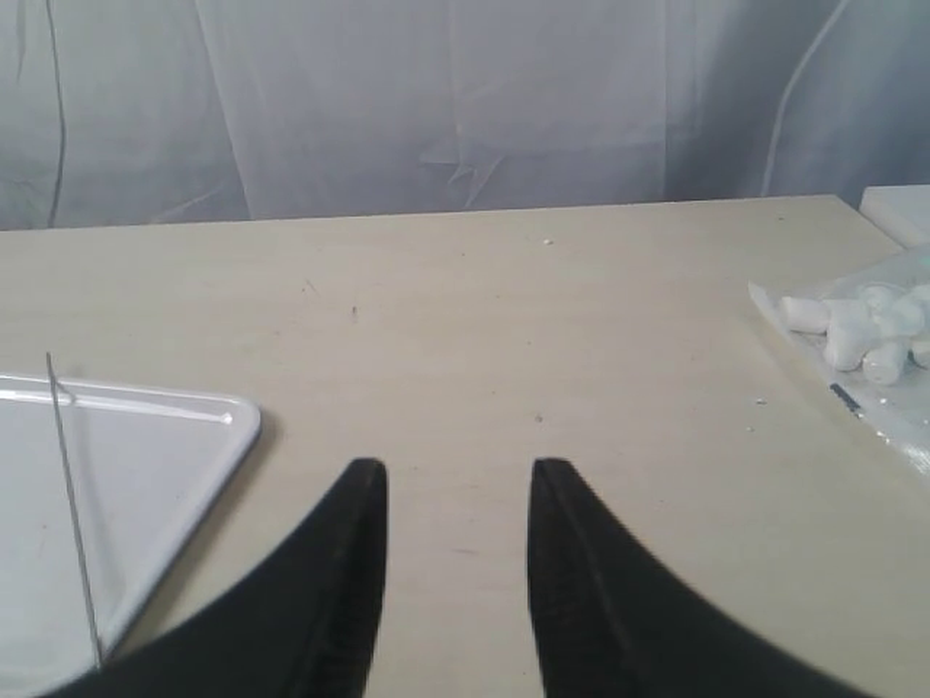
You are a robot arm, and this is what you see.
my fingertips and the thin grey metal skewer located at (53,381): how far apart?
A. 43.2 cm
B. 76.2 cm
A
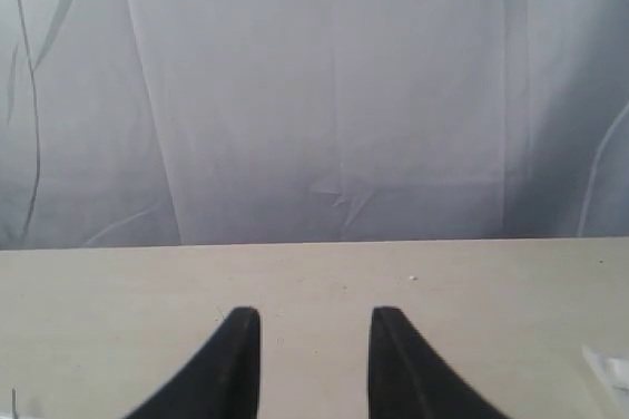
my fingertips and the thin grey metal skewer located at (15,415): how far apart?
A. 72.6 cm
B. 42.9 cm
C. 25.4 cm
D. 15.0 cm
B
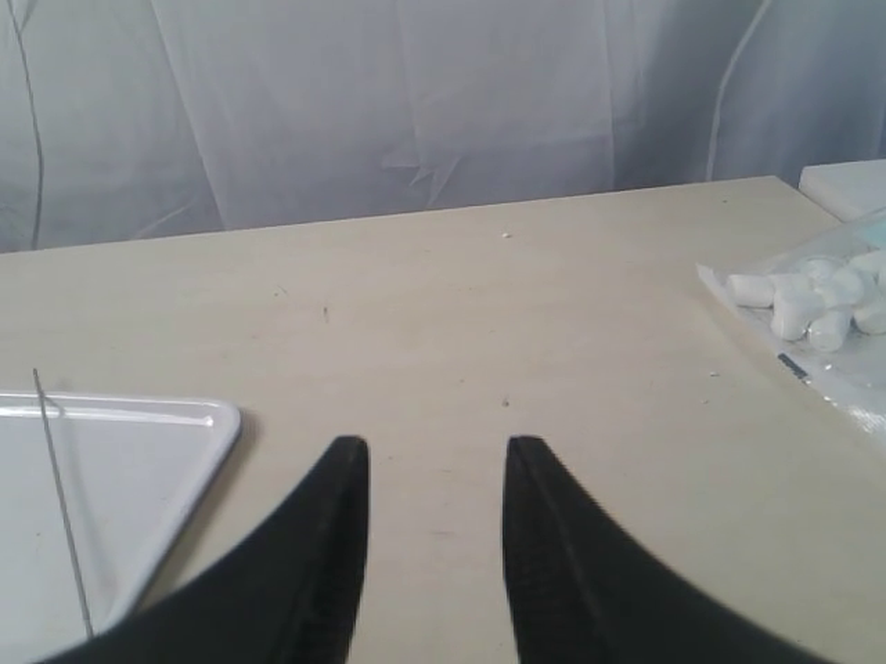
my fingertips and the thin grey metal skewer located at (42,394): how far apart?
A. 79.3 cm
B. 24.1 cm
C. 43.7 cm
C
